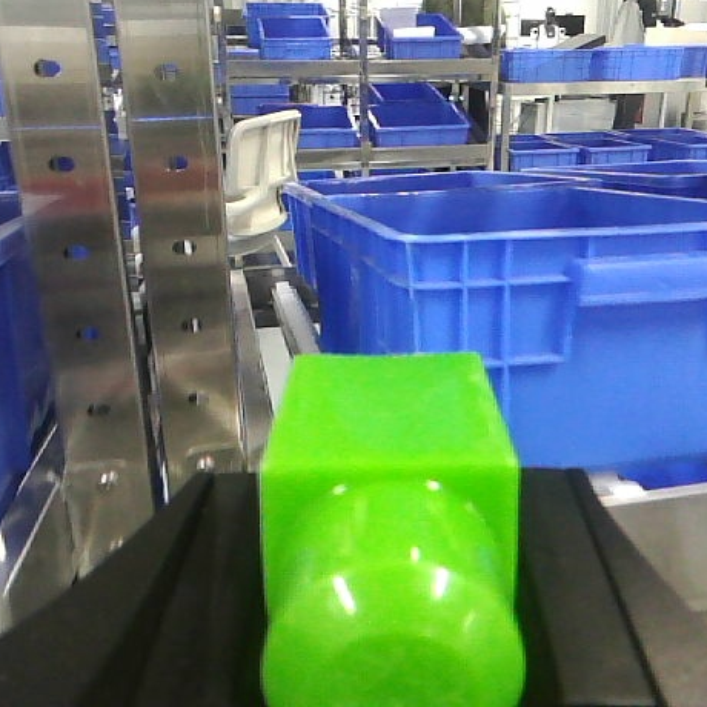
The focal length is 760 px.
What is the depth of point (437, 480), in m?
0.089
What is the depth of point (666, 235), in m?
0.457
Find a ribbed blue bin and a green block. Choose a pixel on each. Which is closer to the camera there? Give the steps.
Ribbed blue bin: pixel (578, 292), depth ≈ 43.6 cm
Green block: pixel (389, 461), depth ≈ 8.8 cm
Depths: 8.8 < 43.6
Answer: green block
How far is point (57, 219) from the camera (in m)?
0.400
